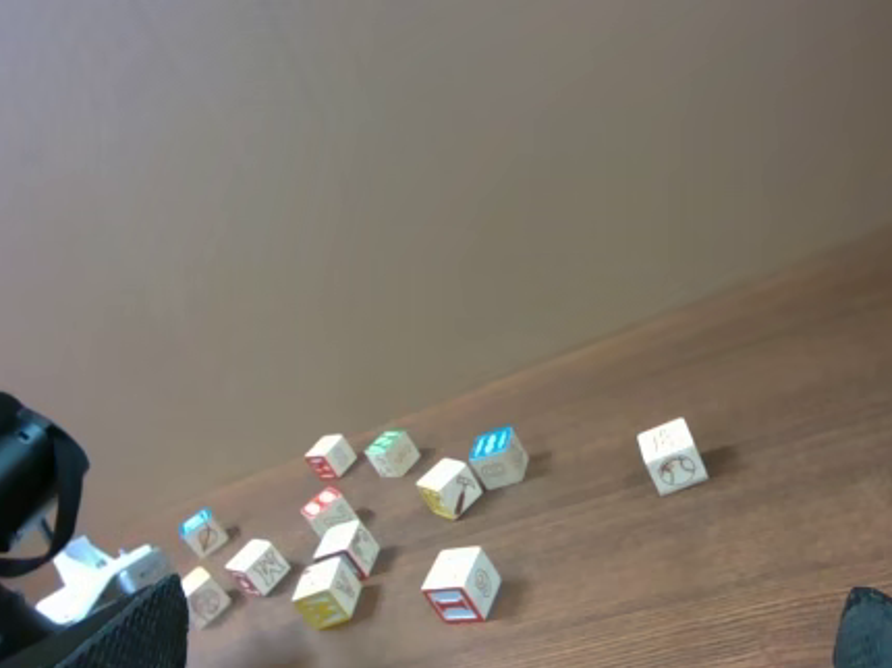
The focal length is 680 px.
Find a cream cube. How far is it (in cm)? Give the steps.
Pixel: (461, 588)
Opposite edges: (444, 622), (481, 549)
Apparent size = √((481 - 444)² + (622 - 549)²) = 82 px
Real size ≈ 4.7 cm
Depth = focal length · real size / apparent size = 680 · 4.7 / 82 = 39.0 cm
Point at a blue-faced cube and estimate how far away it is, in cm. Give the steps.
Pixel: (498, 457)
Opposite edges: (486, 434), (512, 484)
Apparent size = √((512 - 486)² + (484 - 434)²) = 56 px
Real size ≈ 4.0 cm
Depth = focal length · real size / apparent size = 680 · 4.0 / 56 = 48.6 cm
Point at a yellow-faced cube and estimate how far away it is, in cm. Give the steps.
Pixel: (326, 592)
Opposite edges: (294, 604), (359, 582)
Apparent size = √((359 - 294)² + (604 - 582)²) = 69 px
Real size ≈ 4.2 cm
Depth = focal length · real size / apparent size = 680 · 4.2 / 69 = 41.4 cm
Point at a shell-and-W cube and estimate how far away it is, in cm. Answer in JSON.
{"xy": [391, 453], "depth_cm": 56.9}
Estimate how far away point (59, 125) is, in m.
0.596
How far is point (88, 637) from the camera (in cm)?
7.4
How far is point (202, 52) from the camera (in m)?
0.558
